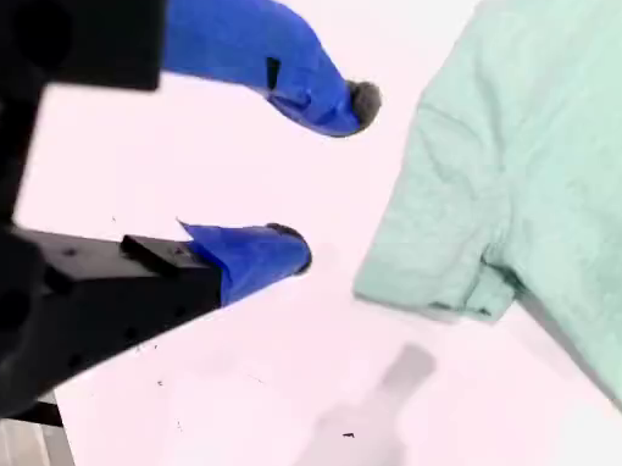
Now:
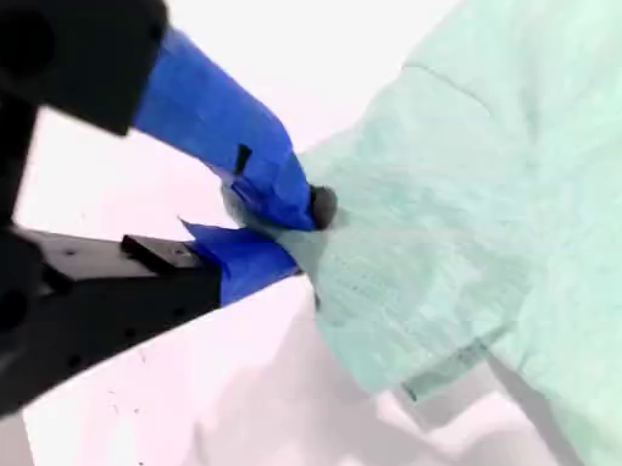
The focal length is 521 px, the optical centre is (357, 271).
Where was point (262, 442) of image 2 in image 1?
[250, 364]
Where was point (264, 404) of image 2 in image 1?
[252, 337]
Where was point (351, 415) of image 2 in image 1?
[316, 328]
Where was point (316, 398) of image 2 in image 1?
[291, 323]
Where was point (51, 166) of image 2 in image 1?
[86, 199]
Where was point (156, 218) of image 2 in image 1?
[173, 223]
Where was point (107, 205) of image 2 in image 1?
[133, 220]
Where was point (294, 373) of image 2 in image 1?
[275, 310]
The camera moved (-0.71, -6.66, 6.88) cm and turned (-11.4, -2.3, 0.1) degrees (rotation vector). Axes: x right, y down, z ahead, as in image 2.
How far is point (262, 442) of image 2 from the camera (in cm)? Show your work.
Match in image 1: (250, 364)
Lens distortion: too large to triangulate
Depth: about 18.2 cm
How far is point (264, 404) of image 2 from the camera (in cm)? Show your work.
Match in image 1: (252, 337)
Lens distortion: too large to triangulate
Depth: about 18.4 cm
